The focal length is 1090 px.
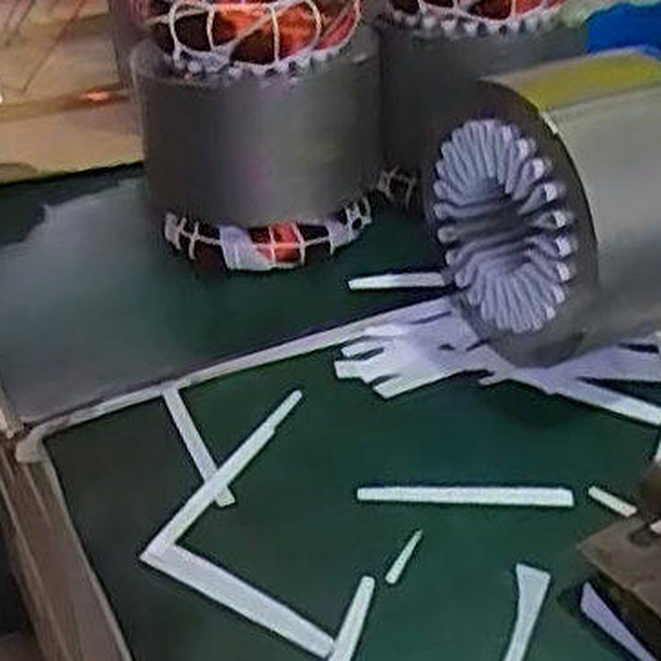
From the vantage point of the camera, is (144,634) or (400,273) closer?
(144,634)

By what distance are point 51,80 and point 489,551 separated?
0.67m

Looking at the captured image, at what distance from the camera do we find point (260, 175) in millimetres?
688

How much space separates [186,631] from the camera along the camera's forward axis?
0.46 m

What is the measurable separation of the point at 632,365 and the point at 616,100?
0.14m

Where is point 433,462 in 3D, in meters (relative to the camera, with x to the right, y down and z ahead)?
(0.049, 0.063, 0.533)

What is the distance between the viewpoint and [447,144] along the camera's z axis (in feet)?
1.96

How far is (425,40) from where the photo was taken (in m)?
0.69

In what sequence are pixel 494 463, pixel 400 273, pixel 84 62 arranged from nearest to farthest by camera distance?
pixel 494 463 → pixel 400 273 → pixel 84 62

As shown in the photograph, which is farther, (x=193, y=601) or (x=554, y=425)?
(x=554, y=425)

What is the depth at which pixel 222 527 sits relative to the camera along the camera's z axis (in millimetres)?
508

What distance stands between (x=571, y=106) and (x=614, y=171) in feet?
0.12

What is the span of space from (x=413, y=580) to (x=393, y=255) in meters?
0.25

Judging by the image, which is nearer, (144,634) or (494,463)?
(144,634)

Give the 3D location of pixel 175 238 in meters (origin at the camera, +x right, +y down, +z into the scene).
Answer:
(-0.102, -0.060, 0.708)

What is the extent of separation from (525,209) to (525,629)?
20.5 cm

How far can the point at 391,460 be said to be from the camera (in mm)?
537

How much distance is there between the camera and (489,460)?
1.747ft

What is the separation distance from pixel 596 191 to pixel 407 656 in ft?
0.75

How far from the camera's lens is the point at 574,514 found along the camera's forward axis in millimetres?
508

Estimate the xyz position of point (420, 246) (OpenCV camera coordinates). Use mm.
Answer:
(56, -53, 682)

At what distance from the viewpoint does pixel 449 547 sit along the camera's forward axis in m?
0.49

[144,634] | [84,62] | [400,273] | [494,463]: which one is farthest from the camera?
[84,62]
